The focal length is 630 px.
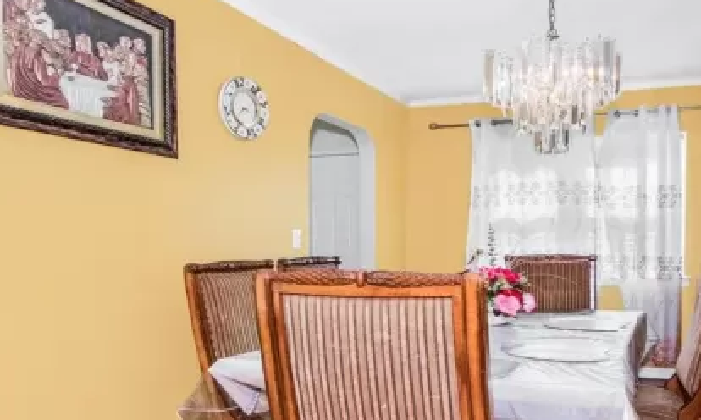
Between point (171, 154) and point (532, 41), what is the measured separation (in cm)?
155

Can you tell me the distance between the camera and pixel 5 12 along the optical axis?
2.07 m

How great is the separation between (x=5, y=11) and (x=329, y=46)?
2.15 meters

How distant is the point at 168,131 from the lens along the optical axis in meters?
2.69

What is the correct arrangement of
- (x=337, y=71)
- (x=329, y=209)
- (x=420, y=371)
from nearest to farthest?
(x=420, y=371) → (x=337, y=71) → (x=329, y=209)

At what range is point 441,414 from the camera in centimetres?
122

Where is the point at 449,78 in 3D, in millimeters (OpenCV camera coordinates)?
(724, -938, 4632)

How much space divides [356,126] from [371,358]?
336 centimetres

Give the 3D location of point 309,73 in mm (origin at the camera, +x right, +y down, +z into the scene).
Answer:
(-234, -793, 3839)

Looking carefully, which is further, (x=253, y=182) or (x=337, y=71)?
(x=337, y=71)

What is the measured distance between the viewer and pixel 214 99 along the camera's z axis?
118 inches

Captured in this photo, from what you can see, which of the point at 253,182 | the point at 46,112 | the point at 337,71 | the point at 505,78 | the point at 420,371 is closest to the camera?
the point at 420,371

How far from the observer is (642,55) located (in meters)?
3.98

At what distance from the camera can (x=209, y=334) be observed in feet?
7.22

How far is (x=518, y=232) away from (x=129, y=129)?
317 cm

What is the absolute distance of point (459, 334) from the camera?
116 centimetres

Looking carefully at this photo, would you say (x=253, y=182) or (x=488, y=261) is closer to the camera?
(x=253, y=182)

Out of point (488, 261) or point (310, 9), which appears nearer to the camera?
point (310, 9)

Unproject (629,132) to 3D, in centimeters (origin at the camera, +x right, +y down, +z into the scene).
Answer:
(202, -55, 453)

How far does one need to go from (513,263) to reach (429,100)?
2.11m

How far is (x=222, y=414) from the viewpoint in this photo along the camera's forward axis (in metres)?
2.13

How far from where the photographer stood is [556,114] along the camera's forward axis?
259cm

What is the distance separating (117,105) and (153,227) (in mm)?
493
